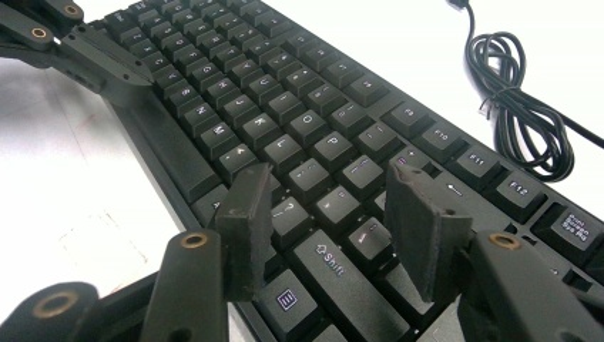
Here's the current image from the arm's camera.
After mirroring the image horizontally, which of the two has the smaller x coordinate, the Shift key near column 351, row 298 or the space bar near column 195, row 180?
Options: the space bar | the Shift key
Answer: the Shift key
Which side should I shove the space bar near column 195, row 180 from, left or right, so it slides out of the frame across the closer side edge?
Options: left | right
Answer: right
